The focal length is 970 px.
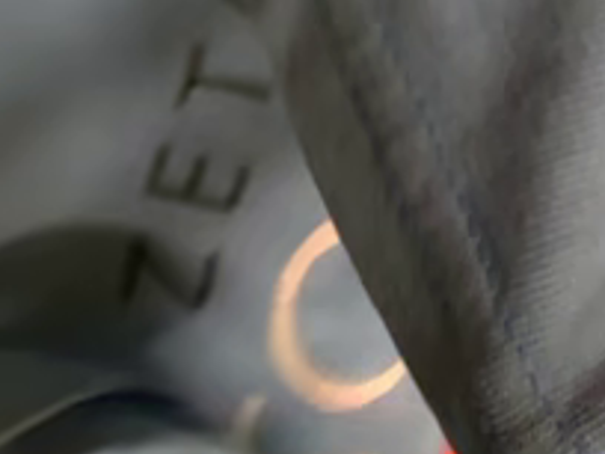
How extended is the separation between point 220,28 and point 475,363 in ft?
0.231

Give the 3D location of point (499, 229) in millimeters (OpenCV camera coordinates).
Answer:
(21, 0, 102)

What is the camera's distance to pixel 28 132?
146 mm

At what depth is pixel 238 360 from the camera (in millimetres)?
171

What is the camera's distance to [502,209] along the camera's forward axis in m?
0.103

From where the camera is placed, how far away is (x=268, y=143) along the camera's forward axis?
0.508 ft

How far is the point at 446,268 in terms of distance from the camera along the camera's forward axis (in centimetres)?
10.0

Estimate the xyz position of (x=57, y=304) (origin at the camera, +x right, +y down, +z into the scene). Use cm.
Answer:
(-3.6, 1.2, 15.9)

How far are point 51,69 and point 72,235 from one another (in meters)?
0.026

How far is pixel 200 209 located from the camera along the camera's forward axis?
157 mm

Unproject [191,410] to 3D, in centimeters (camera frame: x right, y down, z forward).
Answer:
(-1.8, 3.1, 17.4)

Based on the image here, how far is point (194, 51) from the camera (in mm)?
145

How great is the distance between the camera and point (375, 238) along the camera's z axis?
4.12 inches

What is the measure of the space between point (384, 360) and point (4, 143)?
7.5 centimetres

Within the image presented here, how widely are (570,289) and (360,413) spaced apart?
0.085 metres

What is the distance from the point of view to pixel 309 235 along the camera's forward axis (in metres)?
0.164

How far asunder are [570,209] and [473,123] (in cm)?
1.5
